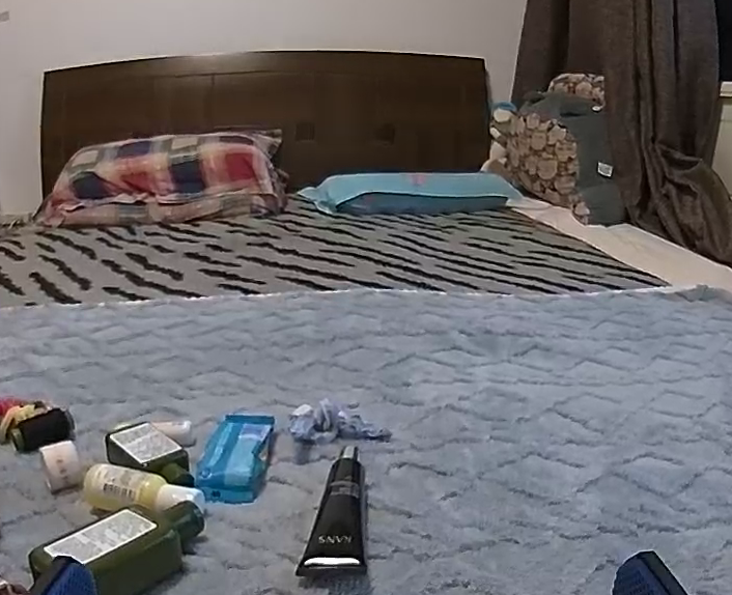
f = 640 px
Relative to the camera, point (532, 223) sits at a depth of 63.9 inches.
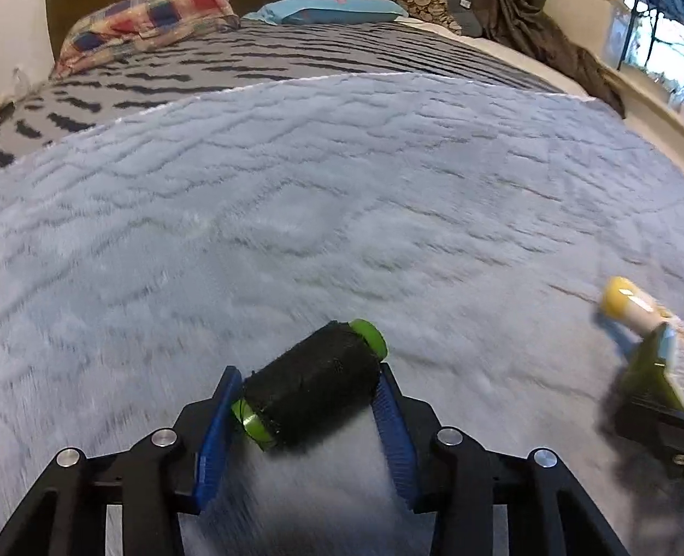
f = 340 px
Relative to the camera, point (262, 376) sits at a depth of 3.8 inches.
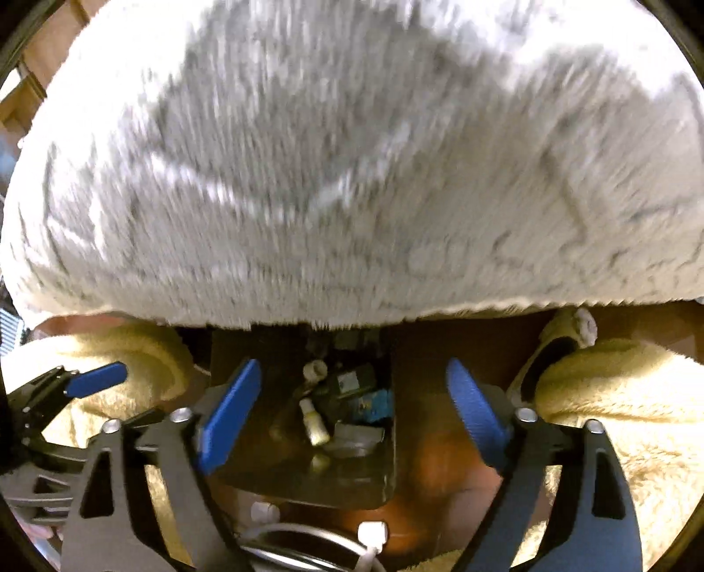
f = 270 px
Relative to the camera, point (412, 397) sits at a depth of 15.5 inches.
